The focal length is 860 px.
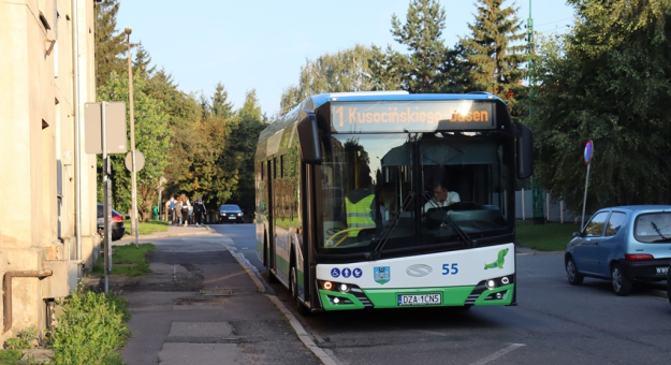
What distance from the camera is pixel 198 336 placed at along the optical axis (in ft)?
33.8

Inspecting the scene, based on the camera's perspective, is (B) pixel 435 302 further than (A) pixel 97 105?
No

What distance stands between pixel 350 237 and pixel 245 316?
9.21 ft

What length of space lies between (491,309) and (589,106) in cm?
1682

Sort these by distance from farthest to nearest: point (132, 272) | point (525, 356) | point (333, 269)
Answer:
point (132, 272), point (333, 269), point (525, 356)

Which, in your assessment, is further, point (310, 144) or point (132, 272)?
point (132, 272)

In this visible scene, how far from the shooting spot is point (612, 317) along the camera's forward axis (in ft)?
38.6

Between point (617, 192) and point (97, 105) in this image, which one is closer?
point (97, 105)

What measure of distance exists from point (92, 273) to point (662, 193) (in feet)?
58.8

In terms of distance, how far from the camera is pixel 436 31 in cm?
6506

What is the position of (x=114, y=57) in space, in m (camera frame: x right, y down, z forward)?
(-20.47, -11.57, 79.94)

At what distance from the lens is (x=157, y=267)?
67.2ft

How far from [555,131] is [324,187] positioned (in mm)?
19214

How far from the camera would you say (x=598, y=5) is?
26562mm

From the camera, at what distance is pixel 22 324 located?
9539 millimetres

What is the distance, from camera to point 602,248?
1506cm

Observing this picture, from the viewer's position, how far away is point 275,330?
432 inches

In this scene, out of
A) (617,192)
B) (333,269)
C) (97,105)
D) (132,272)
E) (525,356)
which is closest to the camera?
(525,356)

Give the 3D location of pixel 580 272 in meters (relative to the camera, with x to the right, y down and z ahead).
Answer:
(4.58, 1.68, 16.17)

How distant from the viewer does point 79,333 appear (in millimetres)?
9008

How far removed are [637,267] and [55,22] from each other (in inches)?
414

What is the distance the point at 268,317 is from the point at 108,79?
3889 cm

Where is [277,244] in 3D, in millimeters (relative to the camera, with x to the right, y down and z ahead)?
(-1006, 1071, 14992)
